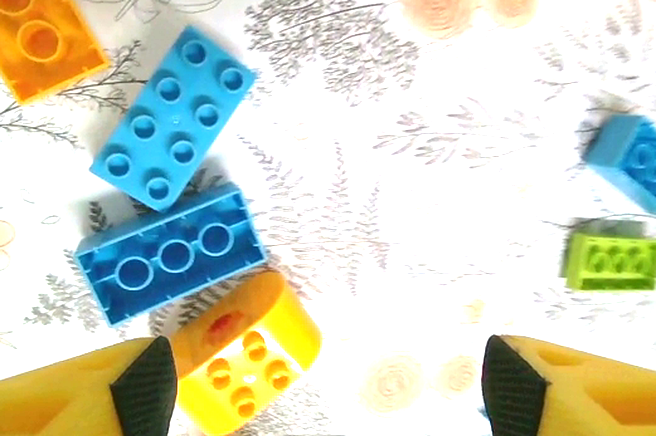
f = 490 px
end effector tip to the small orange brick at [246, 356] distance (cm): 10
